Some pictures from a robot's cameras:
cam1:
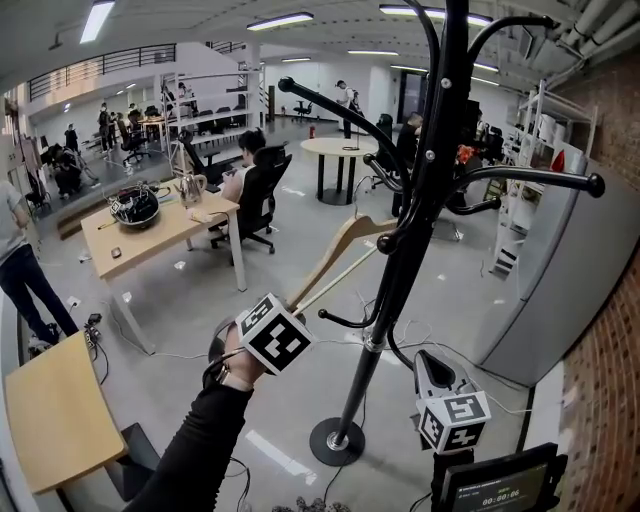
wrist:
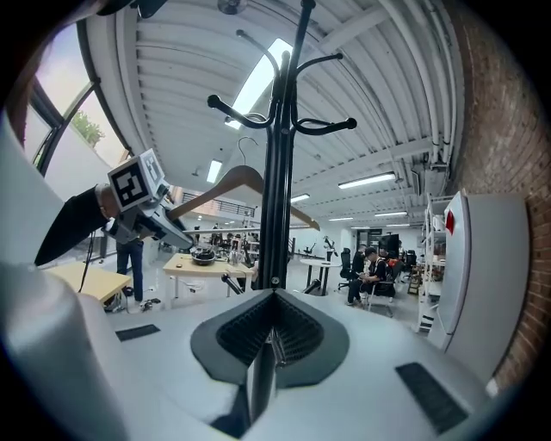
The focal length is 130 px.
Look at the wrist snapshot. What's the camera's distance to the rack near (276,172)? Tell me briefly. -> Roughly 0.2 meters.
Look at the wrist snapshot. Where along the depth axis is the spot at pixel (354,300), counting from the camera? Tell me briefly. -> 2.1 meters, roughly.
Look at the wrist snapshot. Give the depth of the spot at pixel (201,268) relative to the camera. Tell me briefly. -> The camera is 1.3 meters from the spot at pixel (201,268).
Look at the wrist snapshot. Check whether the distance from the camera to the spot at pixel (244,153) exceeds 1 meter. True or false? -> true
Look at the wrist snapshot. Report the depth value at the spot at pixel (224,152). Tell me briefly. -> Somewhere near 2.6 meters.
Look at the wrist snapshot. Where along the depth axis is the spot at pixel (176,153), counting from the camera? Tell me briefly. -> About 2.5 meters from the camera.
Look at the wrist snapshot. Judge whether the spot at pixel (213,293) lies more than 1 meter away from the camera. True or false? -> true
